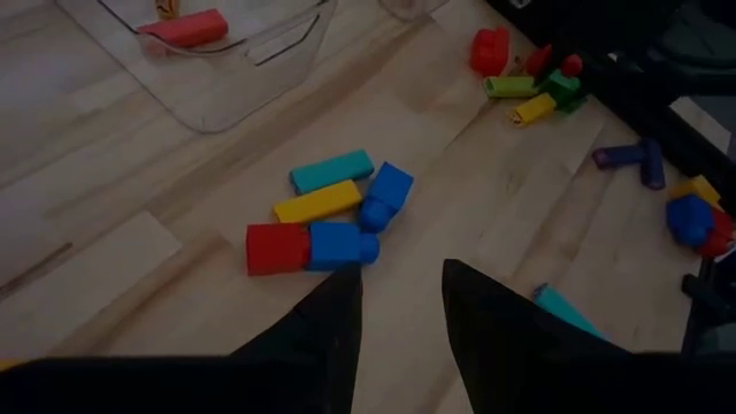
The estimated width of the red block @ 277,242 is 46 millimeters.
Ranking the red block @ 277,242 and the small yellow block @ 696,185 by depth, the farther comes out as the small yellow block.
